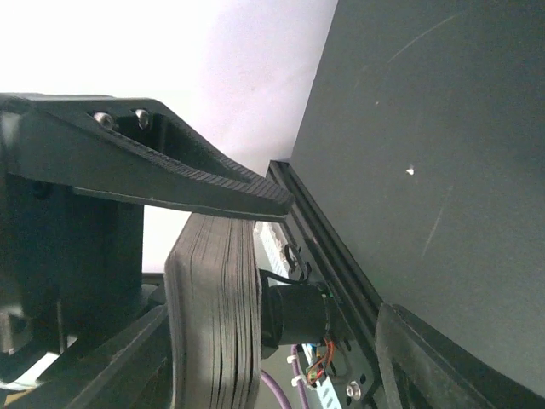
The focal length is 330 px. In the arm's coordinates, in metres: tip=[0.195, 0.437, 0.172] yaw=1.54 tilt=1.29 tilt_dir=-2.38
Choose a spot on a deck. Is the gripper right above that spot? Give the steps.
Deck: at (213, 316)
Spot straight below the gripper: right of the picture
Offset right in the picture ≈ 0.015 m (measured in the arm's xy plane; from this camera angle, the point appears left of the landing spot)
Offset up in the picture ≈ 0.002 m
Picture right, in the arm's axes = (cos(yaw), sin(yaw)) = (cos(1.54), sin(1.54)) = (0.031, 1.000)
Picture up, in the arm's axes = (-sin(yaw), cos(yaw)) = (-1.000, 0.031)
Move = offset right × picture right + offset up × picture up = 0.015 × (0.031, 1.000) + 0.002 × (-1.000, 0.031) = (-0.002, 0.015) m
New position = tip + move = (0.195, 0.437) + (-0.002, 0.015) = (0.193, 0.452) m
Distance to move = √((-0.002)² + 0.015²) = 0.015 m
Lined up (within 0.02 m)? 0.015 < 0.02, so yes
